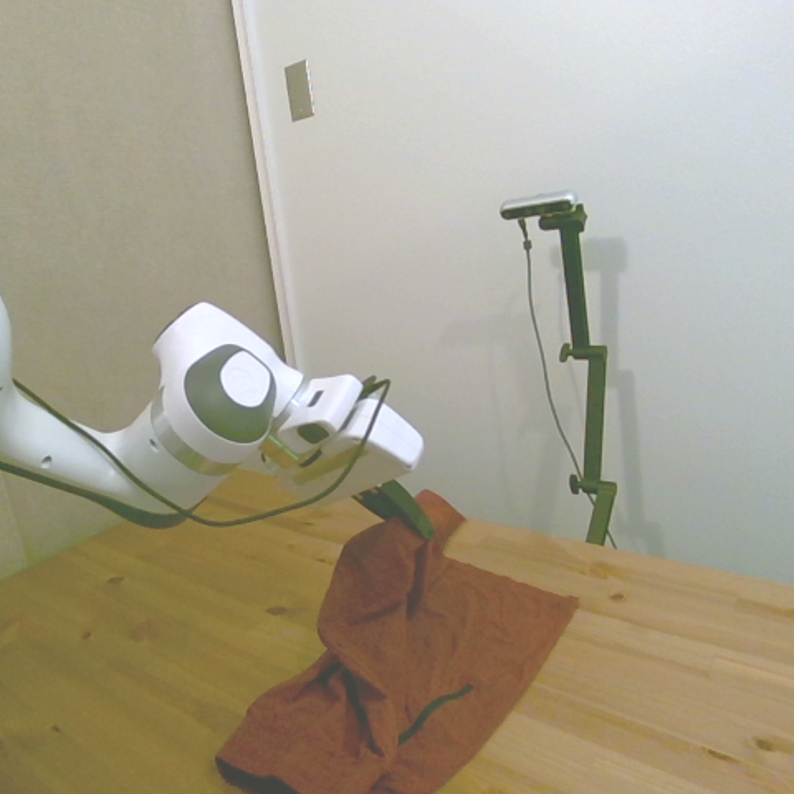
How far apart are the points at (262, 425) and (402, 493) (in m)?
0.207
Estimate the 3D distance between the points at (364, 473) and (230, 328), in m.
0.193
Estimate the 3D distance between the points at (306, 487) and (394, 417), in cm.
16.1
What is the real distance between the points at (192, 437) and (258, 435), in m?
0.055
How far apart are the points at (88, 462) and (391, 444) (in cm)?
26.4
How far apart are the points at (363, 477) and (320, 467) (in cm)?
5.2
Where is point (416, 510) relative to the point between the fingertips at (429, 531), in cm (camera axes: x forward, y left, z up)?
-1.6, 1.6, 2.6
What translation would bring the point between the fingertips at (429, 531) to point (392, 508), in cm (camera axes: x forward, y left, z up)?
-2.4, 4.2, 2.9
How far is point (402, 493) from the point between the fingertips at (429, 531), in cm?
6.0
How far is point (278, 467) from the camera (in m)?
0.716
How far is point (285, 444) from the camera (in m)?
0.629
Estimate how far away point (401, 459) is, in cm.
60.1
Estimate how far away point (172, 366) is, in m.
0.563
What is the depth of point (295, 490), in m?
0.738
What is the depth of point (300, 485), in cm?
72.5
